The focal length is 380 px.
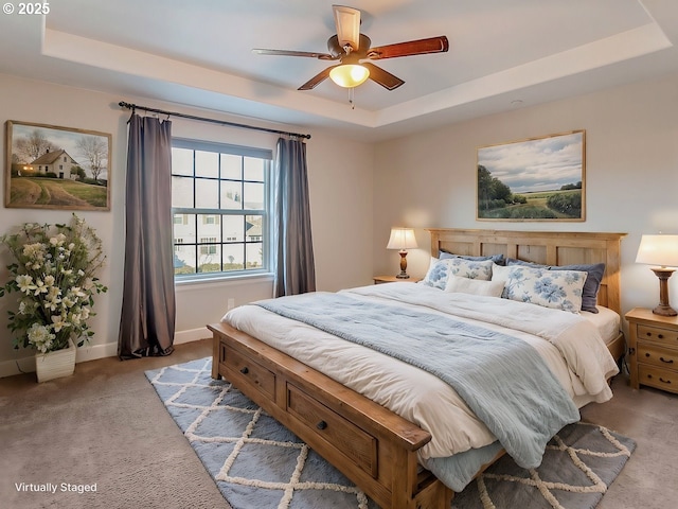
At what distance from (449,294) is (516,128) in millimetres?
1916

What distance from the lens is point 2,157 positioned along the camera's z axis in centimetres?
311

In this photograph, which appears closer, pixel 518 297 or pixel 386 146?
pixel 518 297

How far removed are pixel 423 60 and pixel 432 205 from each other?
1908 millimetres

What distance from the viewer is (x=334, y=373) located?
1991 mm

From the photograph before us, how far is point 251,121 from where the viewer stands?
4.37 metres

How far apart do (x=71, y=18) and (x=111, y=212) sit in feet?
5.29

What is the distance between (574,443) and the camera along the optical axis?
2213 mm

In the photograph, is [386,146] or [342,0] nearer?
[342,0]

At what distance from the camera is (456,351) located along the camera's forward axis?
6.54ft

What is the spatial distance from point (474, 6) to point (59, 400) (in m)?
3.87

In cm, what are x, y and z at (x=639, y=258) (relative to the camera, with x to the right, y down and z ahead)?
(228, 3, 292)

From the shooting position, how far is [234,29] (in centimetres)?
272

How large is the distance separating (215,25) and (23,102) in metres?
1.86

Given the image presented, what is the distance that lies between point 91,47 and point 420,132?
3.48 metres

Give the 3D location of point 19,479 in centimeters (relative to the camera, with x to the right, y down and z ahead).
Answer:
(-157, 111, 189)

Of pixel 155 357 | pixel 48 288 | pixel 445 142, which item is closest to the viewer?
pixel 48 288

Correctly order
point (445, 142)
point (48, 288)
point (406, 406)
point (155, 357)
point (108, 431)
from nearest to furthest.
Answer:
1. point (406, 406)
2. point (108, 431)
3. point (48, 288)
4. point (155, 357)
5. point (445, 142)

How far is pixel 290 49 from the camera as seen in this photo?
3.02 meters

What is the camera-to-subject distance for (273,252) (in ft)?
15.2

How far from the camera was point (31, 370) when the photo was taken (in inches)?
129

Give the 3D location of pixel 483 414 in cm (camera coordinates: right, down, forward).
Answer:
(61, 67, 161)
